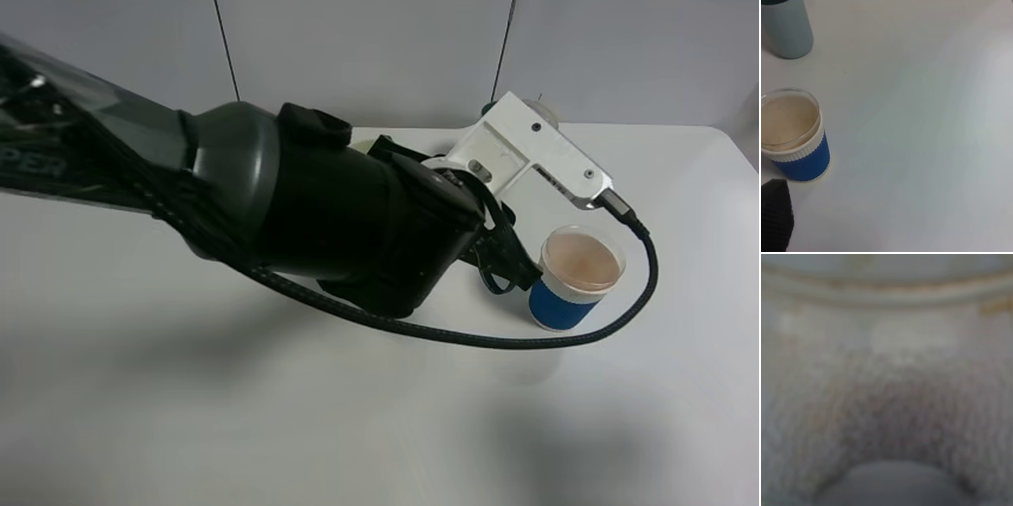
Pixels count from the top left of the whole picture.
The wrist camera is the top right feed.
Give me the in-plane correction for aiming the gripper at the teal cup @ 784,29. Give it in centimeters. Roughly is fine. Answer: 18 cm to the left, 2 cm up
how far ahead along the gripper direction is the teal cup @ 784,29
Give it in centimeters. Roughly is fine. Answer: 38 cm
